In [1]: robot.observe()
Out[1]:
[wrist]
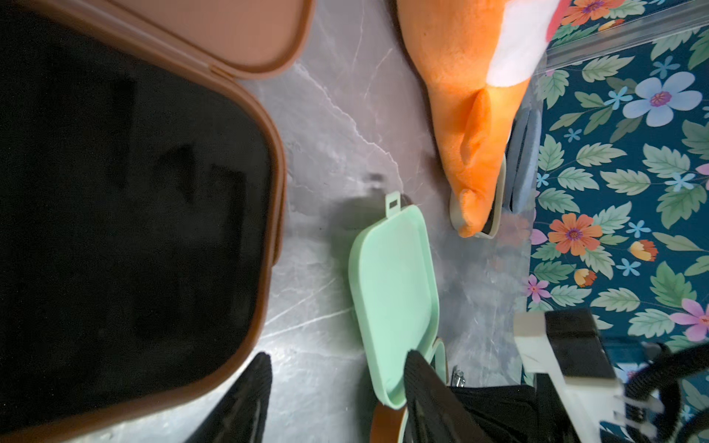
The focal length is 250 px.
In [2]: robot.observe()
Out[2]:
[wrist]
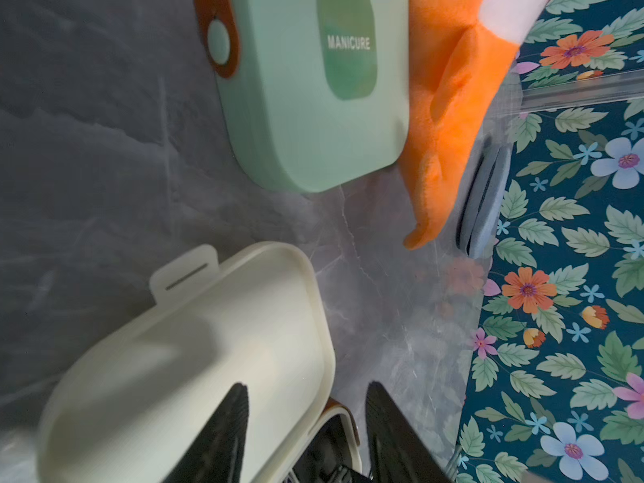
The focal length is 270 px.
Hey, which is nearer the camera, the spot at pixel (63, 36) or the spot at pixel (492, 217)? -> the spot at pixel (63, 36)
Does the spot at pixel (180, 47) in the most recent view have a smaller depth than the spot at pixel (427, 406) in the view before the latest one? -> no
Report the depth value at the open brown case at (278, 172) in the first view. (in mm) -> ~104 mm
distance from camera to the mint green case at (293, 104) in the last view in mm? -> ~98 mm
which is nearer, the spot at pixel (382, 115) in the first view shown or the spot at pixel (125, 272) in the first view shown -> the spot at pixel (125, 272) in the first view shown
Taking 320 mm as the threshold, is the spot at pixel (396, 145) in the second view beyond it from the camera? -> no
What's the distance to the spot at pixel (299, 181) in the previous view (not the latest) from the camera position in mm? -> ~131 mm
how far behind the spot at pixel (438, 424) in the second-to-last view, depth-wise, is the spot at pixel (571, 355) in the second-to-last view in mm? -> ~84 mm
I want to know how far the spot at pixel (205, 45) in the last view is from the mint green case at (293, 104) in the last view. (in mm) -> ~38 mm
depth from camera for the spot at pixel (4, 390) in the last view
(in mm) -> ~71 mm
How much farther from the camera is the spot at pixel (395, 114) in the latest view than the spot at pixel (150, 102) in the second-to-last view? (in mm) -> 75 mm
